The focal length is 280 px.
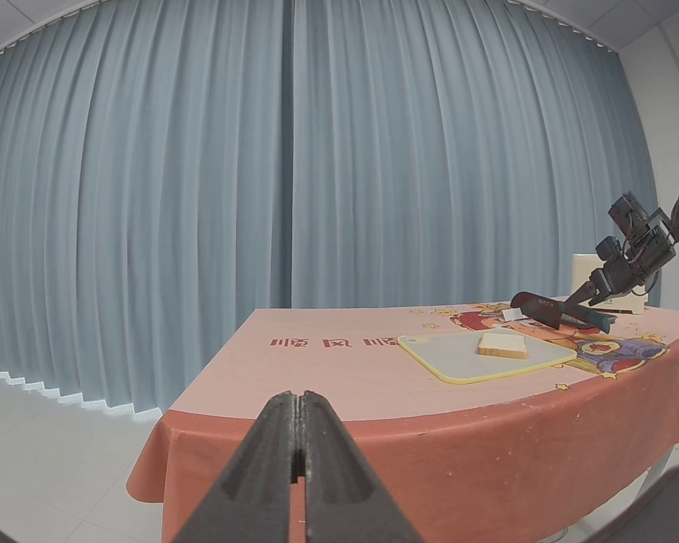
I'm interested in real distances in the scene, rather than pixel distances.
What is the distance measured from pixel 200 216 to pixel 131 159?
0.533 metres

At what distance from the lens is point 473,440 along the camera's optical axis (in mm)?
231

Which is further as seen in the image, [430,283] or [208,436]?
[430,283]

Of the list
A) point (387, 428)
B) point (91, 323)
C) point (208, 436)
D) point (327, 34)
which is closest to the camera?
point (208, 436)

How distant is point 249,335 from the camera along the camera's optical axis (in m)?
0.514

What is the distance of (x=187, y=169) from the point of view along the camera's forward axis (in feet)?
3.860

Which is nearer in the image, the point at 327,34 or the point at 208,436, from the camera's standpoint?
the point at 208,436

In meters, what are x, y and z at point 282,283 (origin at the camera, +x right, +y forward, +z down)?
(-0.261, 1.261, 0.056)

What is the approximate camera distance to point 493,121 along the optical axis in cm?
140.1

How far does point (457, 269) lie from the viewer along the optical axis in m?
1.392

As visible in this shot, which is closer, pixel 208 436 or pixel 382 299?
pixel 208 436

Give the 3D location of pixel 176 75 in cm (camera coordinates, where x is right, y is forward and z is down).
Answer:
(-84.3, 110.9, -107.3)

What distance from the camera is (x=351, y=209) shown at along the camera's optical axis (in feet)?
4.302

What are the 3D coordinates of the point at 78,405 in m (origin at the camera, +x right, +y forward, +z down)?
(-1.481, 1.077, 0.836)

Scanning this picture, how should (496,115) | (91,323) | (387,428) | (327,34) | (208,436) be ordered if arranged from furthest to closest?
(496,115), (327,34), (91,323), (387,428), (208,436)

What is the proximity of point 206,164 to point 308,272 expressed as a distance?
2.398 ft

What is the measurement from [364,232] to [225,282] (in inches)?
27.69

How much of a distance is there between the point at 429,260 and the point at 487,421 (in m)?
1.189

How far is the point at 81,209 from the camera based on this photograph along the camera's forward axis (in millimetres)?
1085

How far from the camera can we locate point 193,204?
1.182 metres

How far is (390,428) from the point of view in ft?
0.768

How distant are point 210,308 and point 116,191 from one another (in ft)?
2.696

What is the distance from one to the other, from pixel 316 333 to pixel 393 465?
1.118ft
